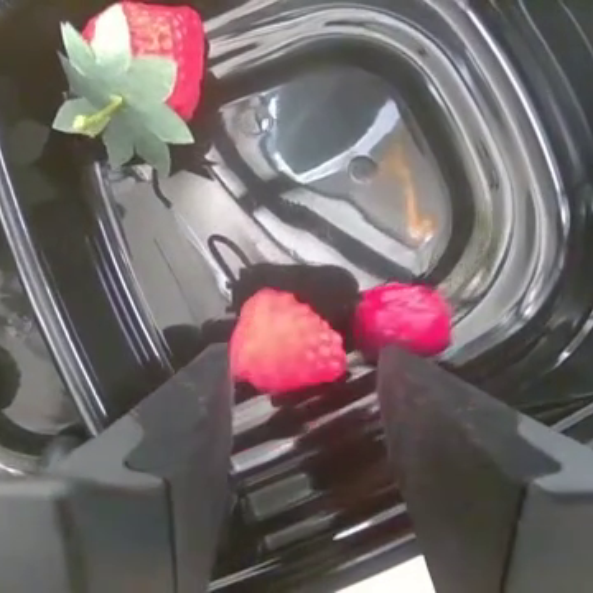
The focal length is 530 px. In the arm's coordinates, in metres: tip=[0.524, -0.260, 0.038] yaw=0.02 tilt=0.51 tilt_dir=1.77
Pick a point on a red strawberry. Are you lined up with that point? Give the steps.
Red strawberry: at (284, 346)
Spot straight below the gripper: (304, 383)
Offset right in the picture ≈ -0.004 m
Offset up in the picture ≈ 0.008 m
Picture right, in the arm's axes = (cos(yaw), sin(yaw)) = (cos(0.02), sin(0.02)) = (1.000, 0.020)
Picture up, in the arm's axes = (-sin(yaw), cos(yaw)) = (-0.020, 1.000)
Move = offset right × picture right + offset up × picture up = -0.004 × (1.000, 0.020) + 0.008 × (-0.020, 1.000) = (-0.004, 0.008) m
New position = tip + move = (0.524, -0.260) + (-0.004, 0.008) = (0.520, -0.252) m
Distance to move = √((-0.004)² + 0.008²) = 0.009 m
Lined up (within 0.02 m)? 0.009 < 0.02, so yes
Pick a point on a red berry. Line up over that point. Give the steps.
Red berry: at (167, 33)
Spot straight below the gripper: (304, 383)
Offset right in the picture ≈ -0.031 m
Offset up in the picture ≈ 0.082 m
Picture right, in the arm's axes = (cos(yaw), sin(yaw)) = (cos(0.02), sin(0.02)) = (1.000, 0.020)
Picture up, in the arm's axes = (-sin(yaw), cos(yaw)) = (-0.020, 1.000)
Move = offset right × picture right + offset up × picture up = -0.031 × (1.000, 0.020) + 0.082 × (-0.020, 1.000) = (-0.033, 0.081) m
New position = tip + move = (0.524, -0.260) + (-0.033, 0.081) = (0.491, -0.179) m
Distance to move = √((-0.033)² + 0.081²) = 0.087 m
Lined up before the move (within 0.02 m)? 0.087 ≥ 0.02, so no
